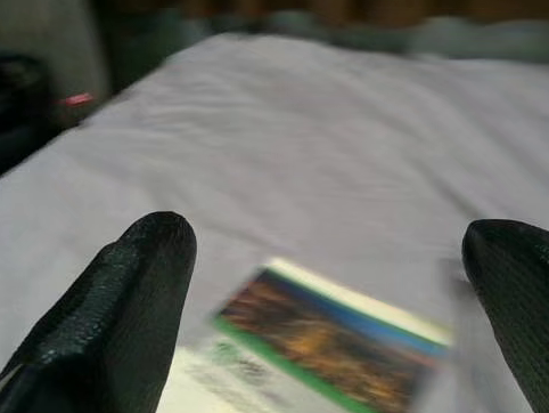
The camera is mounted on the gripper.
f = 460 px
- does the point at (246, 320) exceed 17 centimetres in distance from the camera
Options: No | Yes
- Yes
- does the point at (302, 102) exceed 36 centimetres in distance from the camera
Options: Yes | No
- Yes
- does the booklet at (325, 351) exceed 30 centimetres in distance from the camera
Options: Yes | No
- Yes
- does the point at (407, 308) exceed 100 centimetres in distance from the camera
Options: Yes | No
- No
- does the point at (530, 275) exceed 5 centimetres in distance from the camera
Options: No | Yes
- Yes
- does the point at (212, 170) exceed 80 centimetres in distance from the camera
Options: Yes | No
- No
